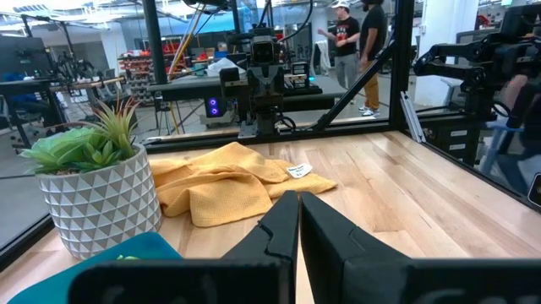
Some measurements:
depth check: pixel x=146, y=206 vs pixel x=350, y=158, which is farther pixel x=350, y=158
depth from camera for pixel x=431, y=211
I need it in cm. 32.2
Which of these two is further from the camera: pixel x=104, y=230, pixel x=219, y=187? pixel x=219, y=187
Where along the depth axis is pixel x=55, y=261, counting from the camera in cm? 32.4
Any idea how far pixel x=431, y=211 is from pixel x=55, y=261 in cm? 45.2
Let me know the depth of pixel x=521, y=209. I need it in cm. 31.0
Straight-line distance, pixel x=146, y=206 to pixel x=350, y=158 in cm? 31.8
